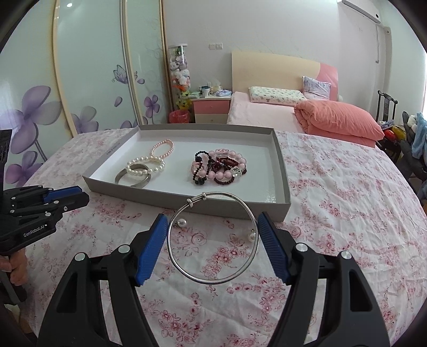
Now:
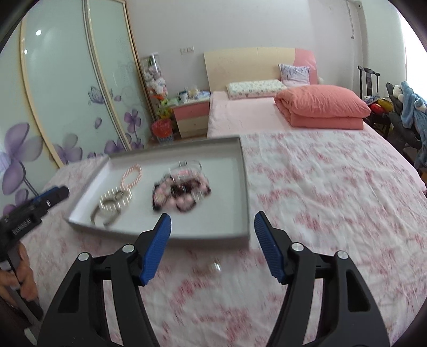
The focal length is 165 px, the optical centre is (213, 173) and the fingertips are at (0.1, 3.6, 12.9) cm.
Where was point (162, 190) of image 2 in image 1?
[199, 163]
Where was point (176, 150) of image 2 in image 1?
[211, 132]
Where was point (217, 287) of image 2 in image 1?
[253, 255]
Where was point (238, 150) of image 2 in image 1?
[271, 141]
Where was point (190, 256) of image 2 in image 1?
[227, 224]
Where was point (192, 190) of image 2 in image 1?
[231, 167]
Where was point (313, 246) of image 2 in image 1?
[335, 229]
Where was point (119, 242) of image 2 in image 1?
[148, 206]
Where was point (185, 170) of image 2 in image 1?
[222, 149]
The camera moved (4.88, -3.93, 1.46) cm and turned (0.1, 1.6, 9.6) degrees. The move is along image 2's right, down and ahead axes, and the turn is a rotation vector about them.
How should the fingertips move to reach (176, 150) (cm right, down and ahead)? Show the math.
In image 1: (211, 132)
Lens distortion: small
Corrected for the turn = (211, 132) rotated by (-0.1, -1.6, -9.6) degrees = (200, 134)
Shift in x = 200 - 176 = 24 px
Pixels from centre = 200 - 213 = -13 px
Depth = (focal length * move right - pixels from centre * move ahead) / shift = (165 * 4.88 - (-13) * 1.46) / 24 = (805.2 - (-18.98)) / 24 = 824.18 / 24 = 34.3 cm
Right of the camera: about -7.9 cm
Down from the camera: about -4.8 cm
From the fingertips = (right, down, depth) - fingertips = (-7.9, -4.8, 34.3) - (0.1, 3.6, 12.9) = (-8.0, -8.4, 21.4) cm
Is that point where the fingertips would close? no
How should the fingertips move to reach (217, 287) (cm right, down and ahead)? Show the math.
In image 1: (253, 255)
Lens distortion: too large to triangulate
Depth: about 14.2 cm
Right of the camera: about 0.4 cm
Down from the camera: about 11.8 cm
From the fingertips = (right, down, depth) - fingertips = (0.4, 11.8, 14.2) - (0.1, 3.6, 12.9) = (0.3, 8.2, 1.3) cm
Is that point where the fingertips would close? no
